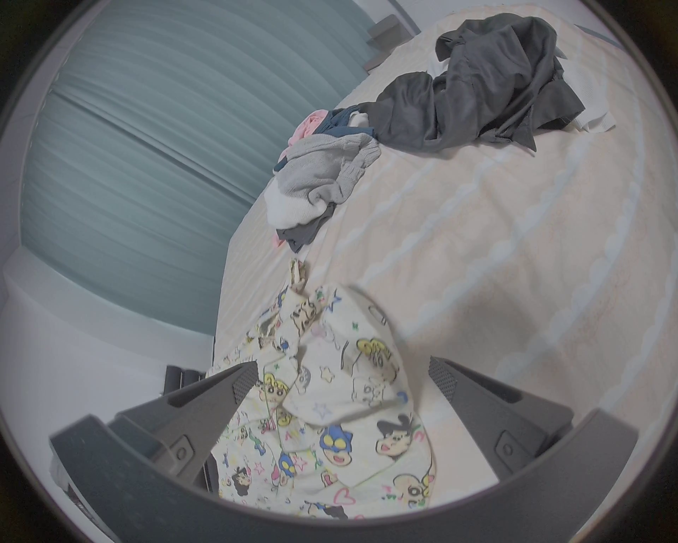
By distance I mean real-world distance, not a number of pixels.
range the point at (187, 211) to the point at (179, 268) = 54cm.
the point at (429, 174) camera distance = 21cm.
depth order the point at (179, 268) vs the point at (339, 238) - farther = The point at (179, 268).
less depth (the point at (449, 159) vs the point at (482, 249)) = The point at (482, 249).
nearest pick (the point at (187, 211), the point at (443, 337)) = The point at (443, 337).
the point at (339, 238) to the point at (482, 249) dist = 20cm.
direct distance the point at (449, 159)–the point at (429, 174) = 3cm.
